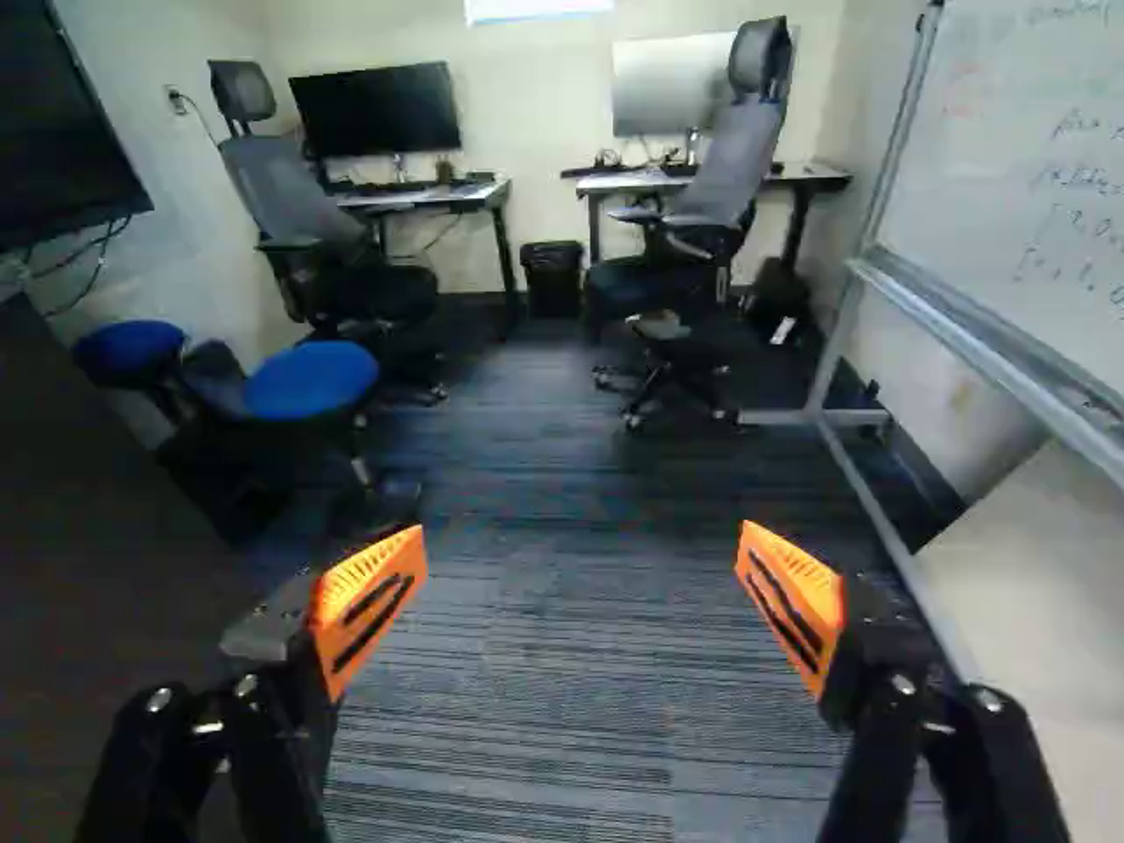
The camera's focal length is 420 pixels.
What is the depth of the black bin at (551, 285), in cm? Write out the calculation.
Actual span ≈ 43.5 cm
Endpoints: (551, 241), (551, 318)
Span in pixels = 318 - 241 = 77 px
Depth = focal length * actual span / span in pixels = 420 * 43.5 / 77 = 237.3 cm
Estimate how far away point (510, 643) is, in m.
1.052
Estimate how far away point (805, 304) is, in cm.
206.1
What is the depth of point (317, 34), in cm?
201.5
